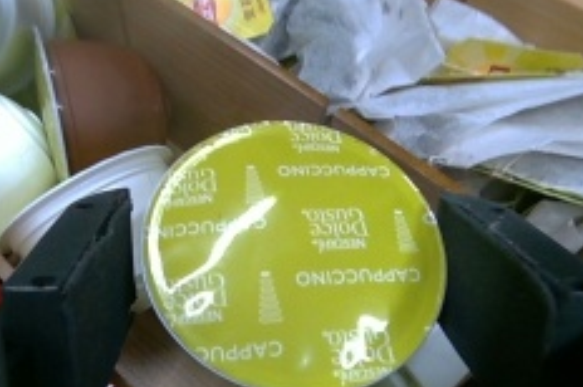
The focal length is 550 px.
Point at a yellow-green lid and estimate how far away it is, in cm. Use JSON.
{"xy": [297, 267], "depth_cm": 8.1}
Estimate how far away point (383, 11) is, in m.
0.144
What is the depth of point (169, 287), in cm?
7.7
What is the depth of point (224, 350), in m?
0.074
